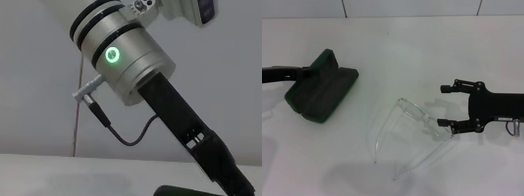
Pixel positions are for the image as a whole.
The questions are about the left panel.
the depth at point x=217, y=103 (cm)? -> 85.7 centimetres
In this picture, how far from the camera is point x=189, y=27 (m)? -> 0.815 metres
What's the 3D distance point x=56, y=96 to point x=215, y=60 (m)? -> 0.229 metres
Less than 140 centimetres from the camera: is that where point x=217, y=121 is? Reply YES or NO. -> YES
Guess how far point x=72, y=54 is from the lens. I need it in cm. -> 79.5 centimetres
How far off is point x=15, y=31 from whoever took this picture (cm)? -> 77.0 centimetres
